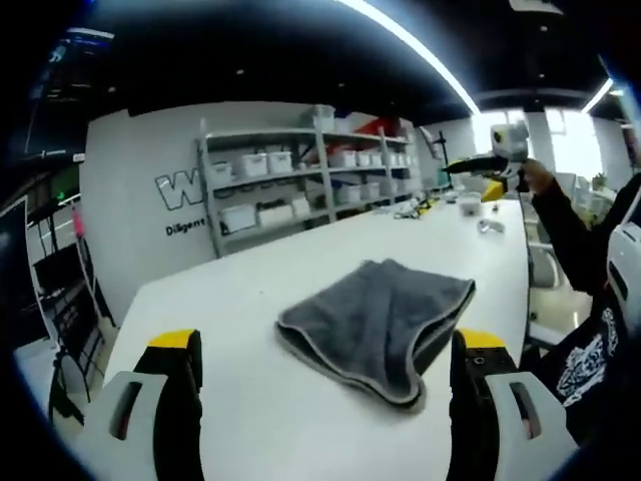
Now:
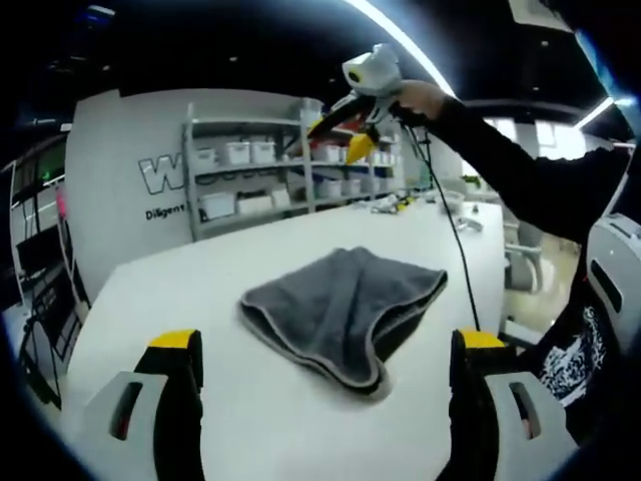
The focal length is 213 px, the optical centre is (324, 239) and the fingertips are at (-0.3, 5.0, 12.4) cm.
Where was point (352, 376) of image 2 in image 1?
[395, 393]
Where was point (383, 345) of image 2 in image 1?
[420, 361]
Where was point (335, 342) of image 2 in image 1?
[377, 361]
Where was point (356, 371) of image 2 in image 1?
[397, 388]
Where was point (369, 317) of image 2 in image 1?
[406, 334]
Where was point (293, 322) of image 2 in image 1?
[333, 342]
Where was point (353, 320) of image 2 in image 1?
[390, 337]
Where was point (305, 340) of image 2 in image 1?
[346, 359]
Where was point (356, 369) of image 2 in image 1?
[397, 386]
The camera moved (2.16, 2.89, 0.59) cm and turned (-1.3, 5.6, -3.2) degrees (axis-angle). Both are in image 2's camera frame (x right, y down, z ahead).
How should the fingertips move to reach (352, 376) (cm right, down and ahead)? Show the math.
Same point in image 1: (395, 393)
Lens distortion: too large to triangulate
Depth ≈ 18.3 cm
Right of the camera ≈ 2.9 cm
Down from the camera ≈ 13.8 cm
From the fingertips = (right, down, depth) − fingertips = (2.9, 13.8, 18.3) − (-0.3, 5.0, 12.4) = (3.2, 8.8, 5.9) cm
Between the fingers? no
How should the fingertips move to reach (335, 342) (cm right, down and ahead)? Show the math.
Same point in image 1: (377, 361)
Lens distortion: too large to triangulate
Depth ≈ 22.0 cm
Right of the camera ≈ 1.2 cm
Down from the camera ≈ 11.5 cm
From the fingertips = (right, down, depth) − fingertips = (1.2, 11.5, 22.0) − (-0.3, 5.0, 12.4) = (1.5, 6.5, 9.6) cm
Between the fingers? no
